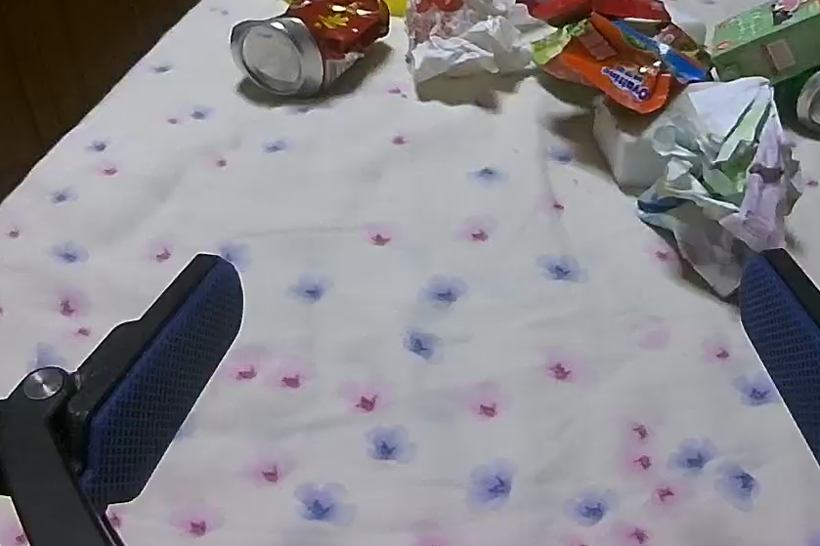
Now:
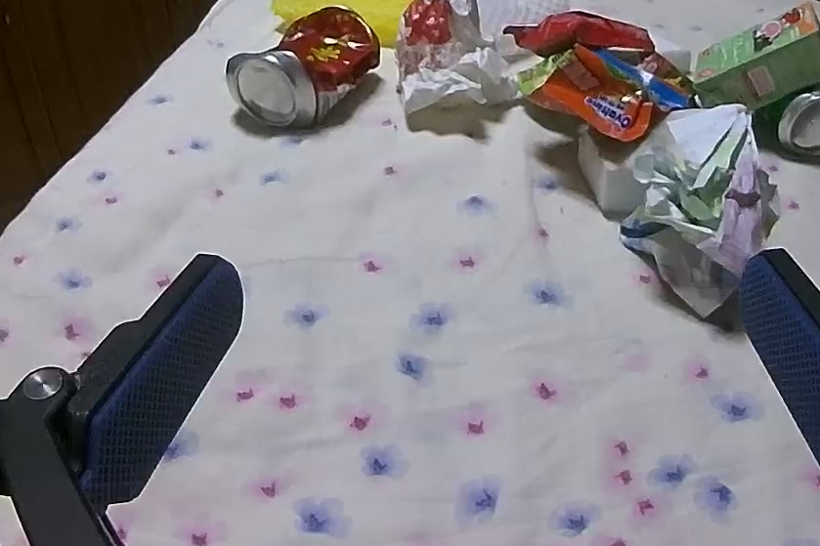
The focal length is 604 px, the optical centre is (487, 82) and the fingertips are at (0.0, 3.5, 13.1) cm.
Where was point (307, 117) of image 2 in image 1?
[314, 85]
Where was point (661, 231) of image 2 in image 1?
[680, 205]
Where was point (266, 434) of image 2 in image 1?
[266, 414]
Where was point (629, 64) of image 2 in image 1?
[646, 35]
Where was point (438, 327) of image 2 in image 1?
[448, 303]
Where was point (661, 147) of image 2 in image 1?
[681, 118]
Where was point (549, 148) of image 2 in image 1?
[563, 120]
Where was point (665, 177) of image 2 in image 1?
[686, 150]
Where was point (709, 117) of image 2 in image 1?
[729, 90]
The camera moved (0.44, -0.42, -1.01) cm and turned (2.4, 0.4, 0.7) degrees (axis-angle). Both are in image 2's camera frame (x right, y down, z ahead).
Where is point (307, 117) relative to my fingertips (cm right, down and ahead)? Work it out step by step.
Match in image 1: (314, 85)
Lens distortion: small
Without the rotation = (314, 85) rotated by (-2.4, -0.4, -0.7) degrees = (309, 112)
Parallax in y = 112 - 117 = -5 px, too small to triangulate
Depth: about 35.0 cm
Right of the camera: about -10.8 cm
Down from the camera: about 2.1 cm
From the fingertips = (right, down, depth) - fingertips = (-10.8, 2.1, 35.0) - (0.0, 3.5, 13.1) = (-10.8, -1.4, 21.9) cm
Is that point where the fingertips would close? no
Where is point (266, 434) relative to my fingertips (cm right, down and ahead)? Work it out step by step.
Match in image 1: (266, 414)
Lens distortion: too large to triangulate
Depth: about 16.9 cm
Right of the camera: about -7.5 cm
Down from the camera: about 11.9 cm
From the fingertips = (right, down, depth) - fingertips = (-7.5, 11.9, 16.9) - (0.0, 3.5, 13.1) = (-7.5, 8.4, 3.8) cm
Is that point where the fingertips would close? no
